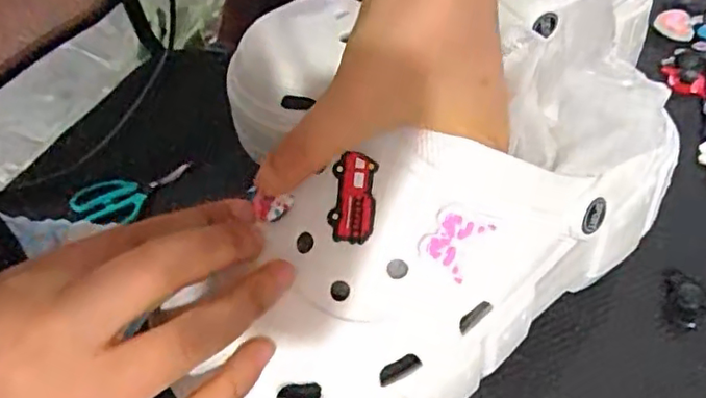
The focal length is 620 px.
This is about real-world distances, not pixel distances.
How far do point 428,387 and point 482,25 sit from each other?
0.131 metres

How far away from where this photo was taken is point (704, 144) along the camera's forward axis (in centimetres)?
36.9

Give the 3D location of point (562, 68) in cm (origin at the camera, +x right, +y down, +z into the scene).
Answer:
(8.4, -5.2, 24.6)

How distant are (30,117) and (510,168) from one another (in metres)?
1.619

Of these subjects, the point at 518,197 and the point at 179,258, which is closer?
the point at 179,258

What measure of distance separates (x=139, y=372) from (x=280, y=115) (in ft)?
0.543

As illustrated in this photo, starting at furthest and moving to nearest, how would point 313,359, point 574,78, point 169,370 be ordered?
point 574,78 > point 313,359 > point 169,370

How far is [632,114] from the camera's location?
0.236m

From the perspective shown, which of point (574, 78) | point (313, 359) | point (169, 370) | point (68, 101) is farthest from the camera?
point (68, 101)

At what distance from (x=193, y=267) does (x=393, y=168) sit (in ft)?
0.268

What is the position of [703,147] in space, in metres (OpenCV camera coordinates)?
(0.209, -0.031, 0.369)

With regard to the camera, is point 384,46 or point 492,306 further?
point 492,306

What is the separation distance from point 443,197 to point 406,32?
2.39 inches

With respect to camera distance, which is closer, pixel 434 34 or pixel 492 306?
pixel 434 34

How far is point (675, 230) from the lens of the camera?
33.6 centimetres

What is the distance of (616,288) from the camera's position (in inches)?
12.11

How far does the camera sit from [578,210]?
0.794 feet

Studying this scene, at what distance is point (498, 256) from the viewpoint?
0.231m

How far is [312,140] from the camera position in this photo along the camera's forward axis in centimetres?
22.7

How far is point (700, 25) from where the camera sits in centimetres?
43.9

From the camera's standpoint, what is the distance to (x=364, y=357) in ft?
0.730

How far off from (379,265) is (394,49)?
0.257 feet

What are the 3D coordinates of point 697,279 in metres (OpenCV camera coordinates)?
(0.173, 0.041, 0.310)
